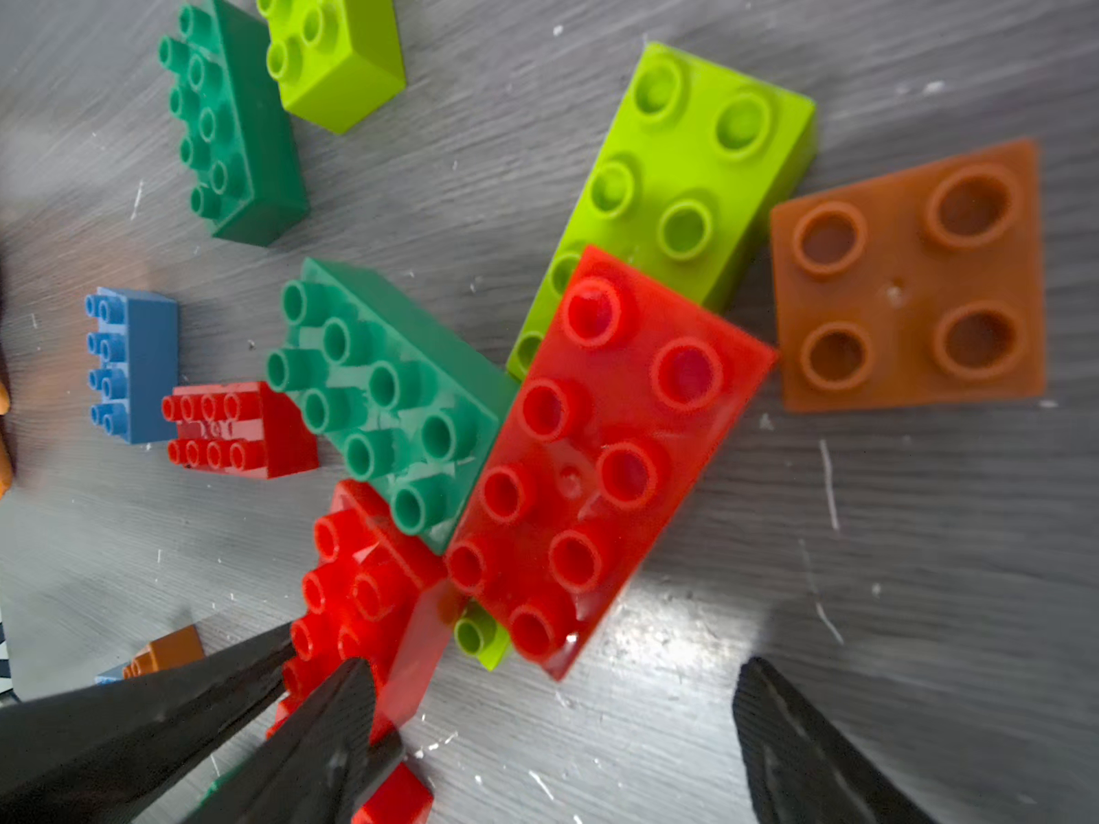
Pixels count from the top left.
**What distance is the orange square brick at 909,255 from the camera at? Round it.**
Approximately 0.07 m

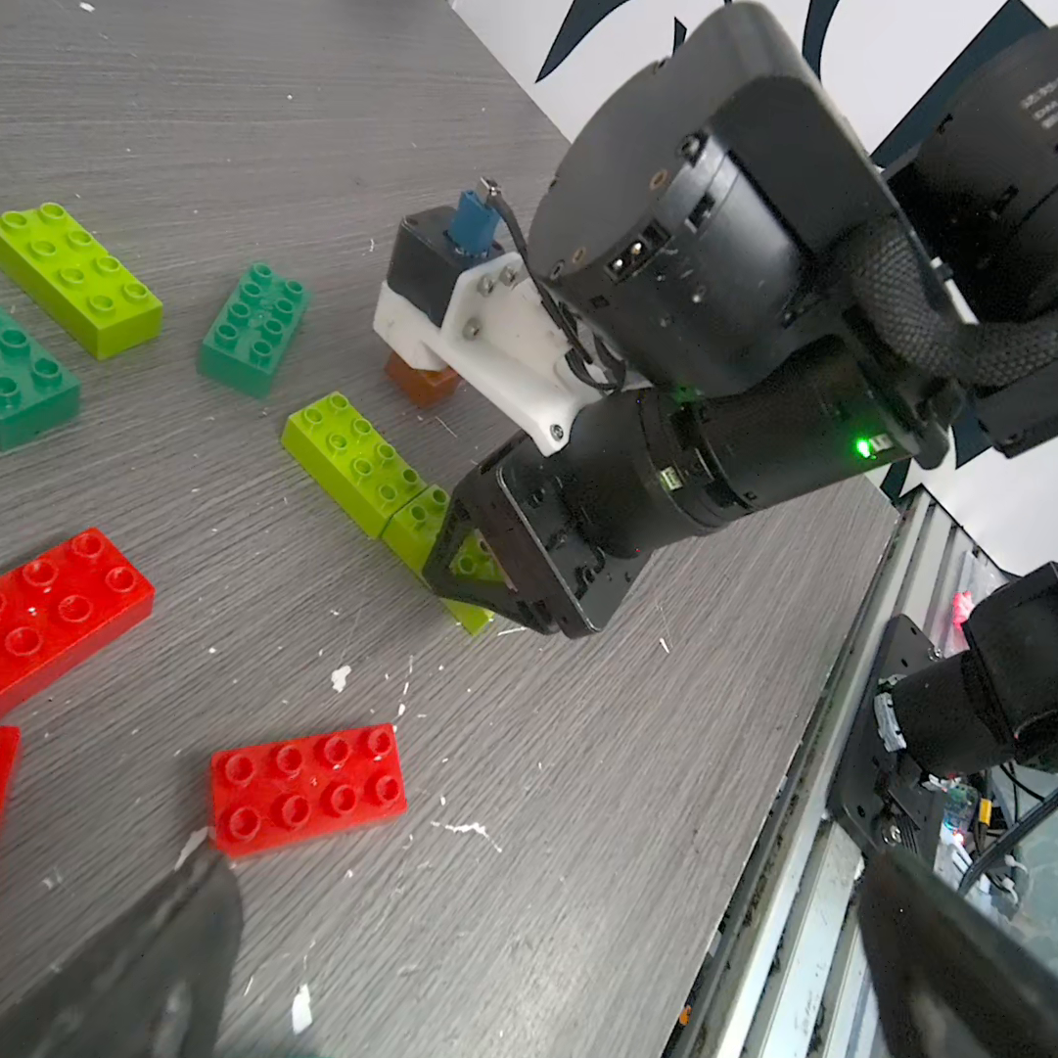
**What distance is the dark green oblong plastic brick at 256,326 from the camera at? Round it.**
Approximately 0.32 m

